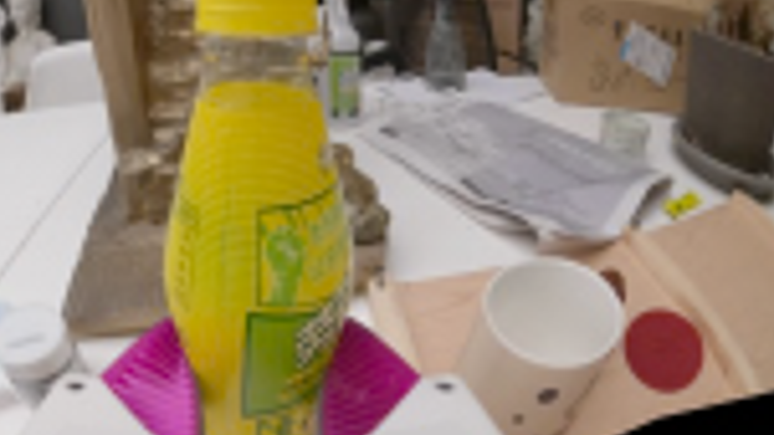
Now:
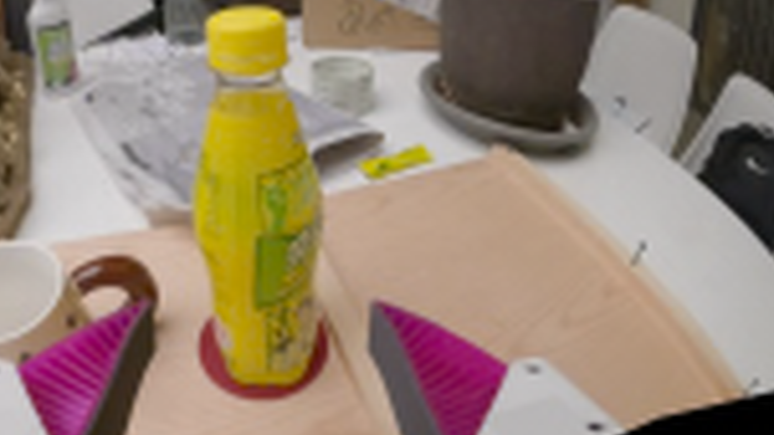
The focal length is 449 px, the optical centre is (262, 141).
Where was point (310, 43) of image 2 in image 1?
[562, 99]
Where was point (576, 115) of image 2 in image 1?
[768, 167]
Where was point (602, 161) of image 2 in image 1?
out of view
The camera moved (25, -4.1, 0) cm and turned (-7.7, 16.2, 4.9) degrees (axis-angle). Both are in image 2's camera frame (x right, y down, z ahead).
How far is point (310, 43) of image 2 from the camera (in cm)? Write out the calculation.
In image 1: (562, 99)
Lens distortion: too large to triangulate
Depth ≈ 81.6 cm
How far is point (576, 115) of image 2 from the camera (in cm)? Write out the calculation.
In image 1: (768, 167)
Lens distortion: too large to triangulate
Depth ≈ 52.3 cm
